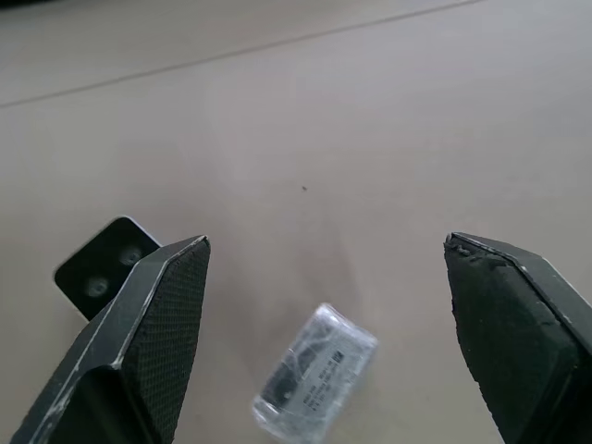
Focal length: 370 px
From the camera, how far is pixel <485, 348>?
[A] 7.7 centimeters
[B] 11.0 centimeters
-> [A]
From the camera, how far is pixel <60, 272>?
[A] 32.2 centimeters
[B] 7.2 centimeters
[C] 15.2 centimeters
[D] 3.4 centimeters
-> [C]
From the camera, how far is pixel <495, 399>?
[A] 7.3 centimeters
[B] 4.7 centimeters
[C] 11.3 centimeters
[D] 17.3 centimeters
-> [A]
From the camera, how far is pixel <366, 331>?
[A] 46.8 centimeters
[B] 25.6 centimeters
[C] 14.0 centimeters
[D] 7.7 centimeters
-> [C]
